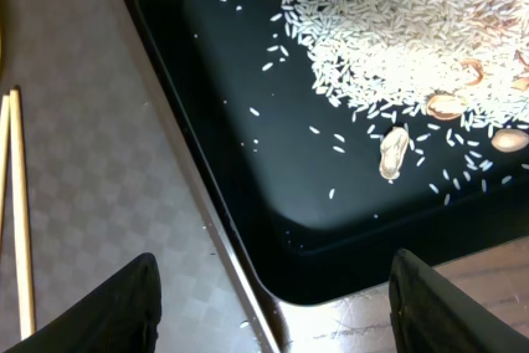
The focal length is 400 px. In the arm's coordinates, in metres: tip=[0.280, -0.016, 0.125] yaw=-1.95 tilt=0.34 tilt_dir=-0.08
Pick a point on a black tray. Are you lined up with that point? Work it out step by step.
Black tray: at (322, 241)
Where the gripper would land: (292, 177)
Gap right in the picture ≈ 0.018 m
Gap up in the picture ≈ -0.037 m
Picture right, in the arm's axes = (cos(yaw), sin(yaw)) = (cos(-1.95), sin(-1.95)) = (-0.370, -0.929)
Picture up, in the arm's axes = (-sin(yaw), cos(yaw)) = (0.929, -0.370)
Move = gap right × picture right + gap up × picture up = 0.018 × (-0.370, -0.929) + (-0.037) × (0.929, -0.370) = (-0.041, -0.003) m
Target = tip + move = (0.280, -0.016) + (-0.041, -0.003) = (0.239, -0.019) m
Distance to move = √((-0.041)² + (-0.003)²) = 0.041 m
Lined up (within 0.02 m)? 0.041 ≥ 0.02, so no
